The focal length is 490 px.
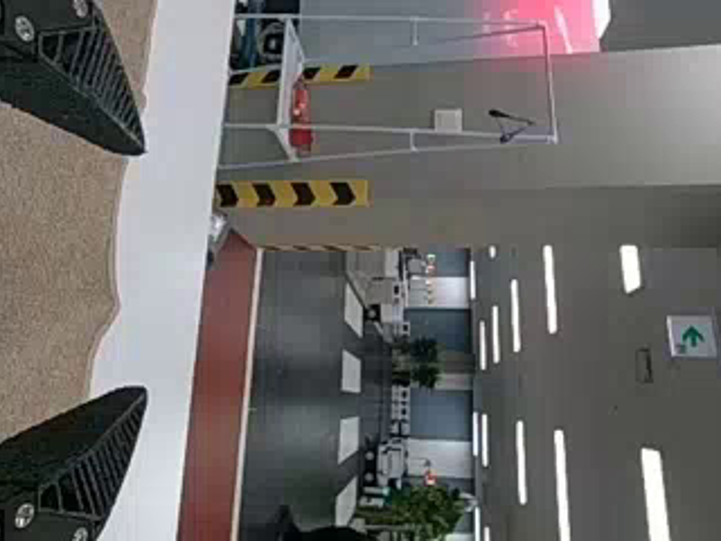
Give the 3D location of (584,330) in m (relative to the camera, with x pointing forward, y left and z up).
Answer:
(5.043, -2.254, -0.602)

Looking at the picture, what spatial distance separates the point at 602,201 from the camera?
2.22 metres

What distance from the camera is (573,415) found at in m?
5.34

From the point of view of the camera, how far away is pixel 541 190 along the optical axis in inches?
84.12

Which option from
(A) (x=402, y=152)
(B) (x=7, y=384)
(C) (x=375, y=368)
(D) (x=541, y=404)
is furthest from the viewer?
(C) (x=375, y=368)

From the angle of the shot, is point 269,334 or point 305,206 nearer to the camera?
point 305,206

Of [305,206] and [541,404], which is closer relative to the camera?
[305,206]

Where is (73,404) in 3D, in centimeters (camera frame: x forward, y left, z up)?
(32.3, 19.6, -9.2)

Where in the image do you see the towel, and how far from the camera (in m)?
[21, 260], 0.276 m

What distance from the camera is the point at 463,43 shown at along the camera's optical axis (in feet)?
7.61

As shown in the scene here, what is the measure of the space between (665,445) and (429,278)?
9.92 meters

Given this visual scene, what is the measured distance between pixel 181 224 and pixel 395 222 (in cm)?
206.5

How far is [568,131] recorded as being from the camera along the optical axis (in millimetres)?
2161

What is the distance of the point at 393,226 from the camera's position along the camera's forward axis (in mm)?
2563

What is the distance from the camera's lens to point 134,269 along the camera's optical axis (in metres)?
0.41

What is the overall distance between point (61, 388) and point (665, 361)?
3823 millimetres

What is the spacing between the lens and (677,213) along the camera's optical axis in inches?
90.16

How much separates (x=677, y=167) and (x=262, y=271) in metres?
2.34
